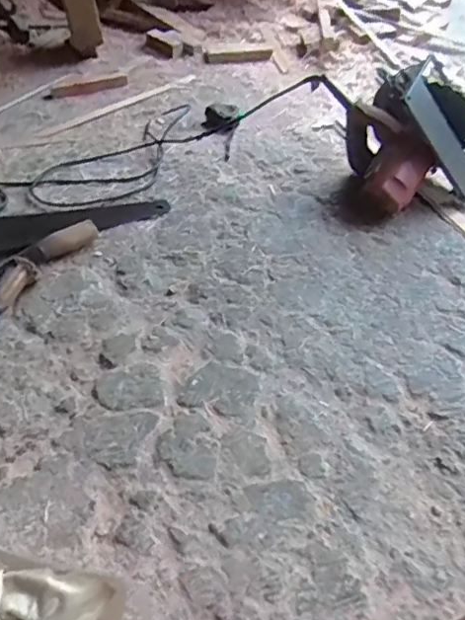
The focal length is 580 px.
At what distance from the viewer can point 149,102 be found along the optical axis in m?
1.377

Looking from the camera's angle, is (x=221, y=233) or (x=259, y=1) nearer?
(x=221, y=233)

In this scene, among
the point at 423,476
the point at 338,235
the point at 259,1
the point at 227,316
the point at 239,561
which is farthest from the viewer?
the point at 259,1

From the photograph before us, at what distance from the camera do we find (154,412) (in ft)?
2.376

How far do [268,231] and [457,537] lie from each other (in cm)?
56.5

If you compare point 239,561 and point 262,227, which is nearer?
point 239,561

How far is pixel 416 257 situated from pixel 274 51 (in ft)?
2.803

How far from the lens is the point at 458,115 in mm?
974

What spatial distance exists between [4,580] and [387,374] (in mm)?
508

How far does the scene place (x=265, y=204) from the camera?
1071 millimetres

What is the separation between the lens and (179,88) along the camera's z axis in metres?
1.411

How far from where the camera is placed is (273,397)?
74.2cm

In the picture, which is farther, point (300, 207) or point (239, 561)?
point (300, 207)

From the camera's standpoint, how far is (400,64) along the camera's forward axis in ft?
4.876

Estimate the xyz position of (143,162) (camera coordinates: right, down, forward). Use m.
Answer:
(-0.179, -0.297, 1.165)

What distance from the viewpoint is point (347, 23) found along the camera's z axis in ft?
5.260

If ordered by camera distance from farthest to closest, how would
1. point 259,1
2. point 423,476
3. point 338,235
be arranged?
point 259,1, point 338,235, point 423,476

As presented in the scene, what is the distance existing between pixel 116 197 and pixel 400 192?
1.660 feet

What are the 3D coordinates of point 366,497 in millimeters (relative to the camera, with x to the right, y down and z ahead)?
(148, 207, 645)

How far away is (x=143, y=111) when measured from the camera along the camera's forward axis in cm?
133.5

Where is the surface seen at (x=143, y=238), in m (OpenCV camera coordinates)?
(-0.152, -0.122, 0.988)

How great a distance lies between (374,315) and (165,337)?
1.002 ft

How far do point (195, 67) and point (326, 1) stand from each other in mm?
492
